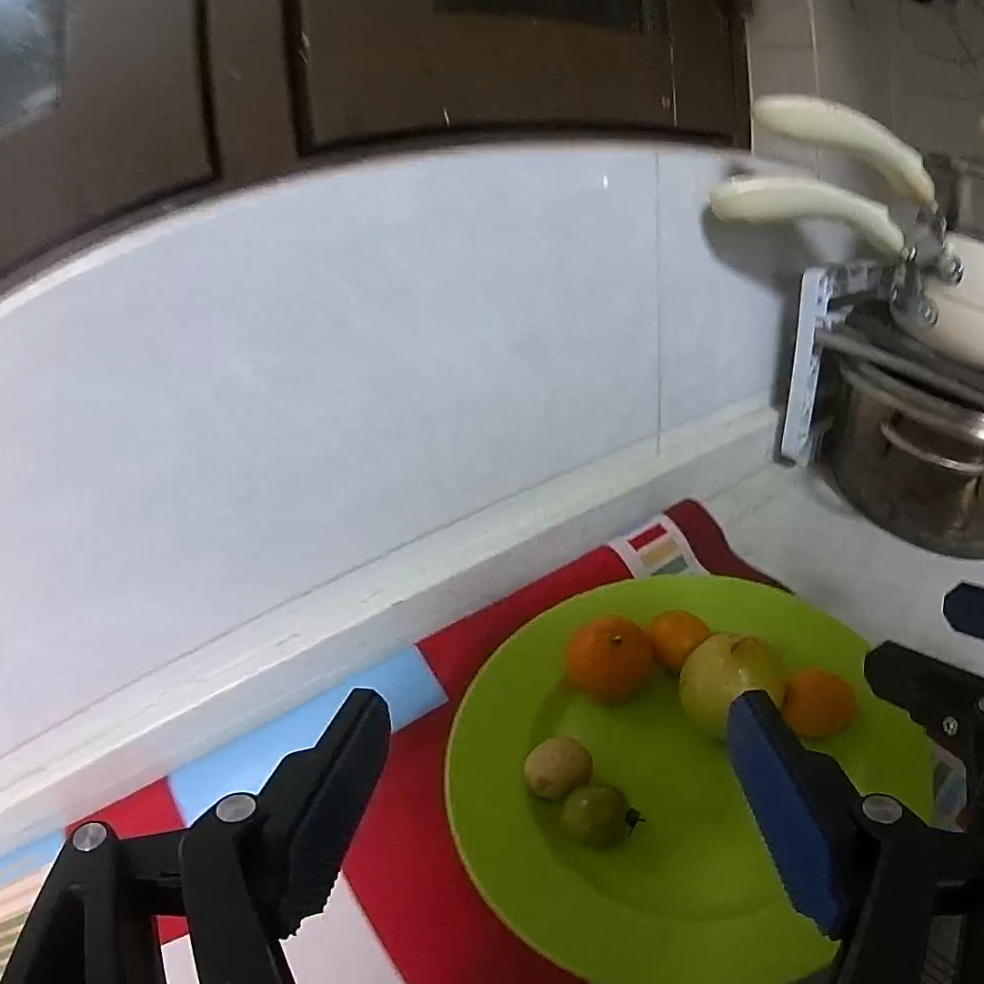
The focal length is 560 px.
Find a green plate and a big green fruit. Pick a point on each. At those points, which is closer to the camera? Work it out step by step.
Green plate: pixel (683, 908), depth ≈ 18.1 cm
Big green fruit: pixel (734, 662), depth ≈ 22.0 cm
Compare the depths: 18.1 < 22.0
Closer to the camera: green plate
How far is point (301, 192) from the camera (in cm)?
16.7
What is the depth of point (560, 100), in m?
0.261
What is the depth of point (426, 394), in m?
0.250
